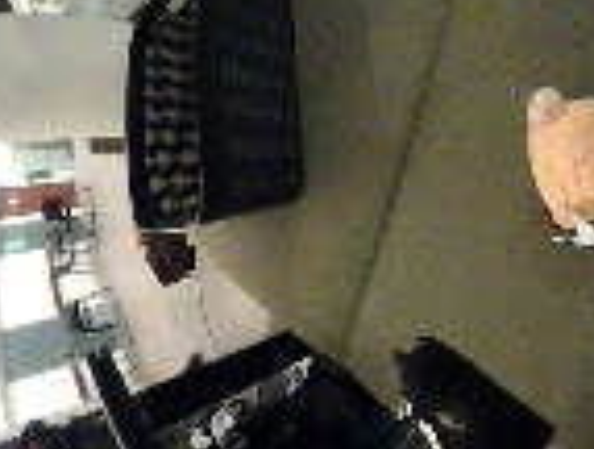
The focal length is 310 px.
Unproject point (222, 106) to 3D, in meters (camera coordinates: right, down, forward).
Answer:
(-0.079, -0.120, 0.315)

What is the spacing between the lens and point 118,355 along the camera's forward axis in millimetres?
4831

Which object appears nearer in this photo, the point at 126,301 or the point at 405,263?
the point at 405,263

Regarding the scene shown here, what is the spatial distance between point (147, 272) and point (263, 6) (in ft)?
9.264

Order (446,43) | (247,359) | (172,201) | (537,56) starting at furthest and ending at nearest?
(172,201)
(247,359)
(446,43)
(537,56)

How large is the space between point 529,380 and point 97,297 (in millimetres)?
6301

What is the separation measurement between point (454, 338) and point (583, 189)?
8.28 inches

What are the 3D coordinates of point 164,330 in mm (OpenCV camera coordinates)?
(-1206, 906, 2652)

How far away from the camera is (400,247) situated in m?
0.319

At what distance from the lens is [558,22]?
0.574 feet

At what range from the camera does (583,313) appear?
18.3 cm

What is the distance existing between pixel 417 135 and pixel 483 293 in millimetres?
169

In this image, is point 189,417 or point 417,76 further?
point 189,417

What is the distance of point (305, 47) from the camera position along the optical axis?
389 mm

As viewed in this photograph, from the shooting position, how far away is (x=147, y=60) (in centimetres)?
52.7

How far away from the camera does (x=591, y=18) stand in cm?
15.3

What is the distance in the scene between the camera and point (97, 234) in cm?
516.0

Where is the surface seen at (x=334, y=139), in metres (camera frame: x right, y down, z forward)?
(0.042, -0.102, 0.369)

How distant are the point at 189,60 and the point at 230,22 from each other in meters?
0.306

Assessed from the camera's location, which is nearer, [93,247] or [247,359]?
[247,359]

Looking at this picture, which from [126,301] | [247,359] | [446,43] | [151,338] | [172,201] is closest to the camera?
[446,43]

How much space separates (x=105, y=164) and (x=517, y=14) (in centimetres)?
479.8

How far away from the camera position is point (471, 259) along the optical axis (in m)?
0.260
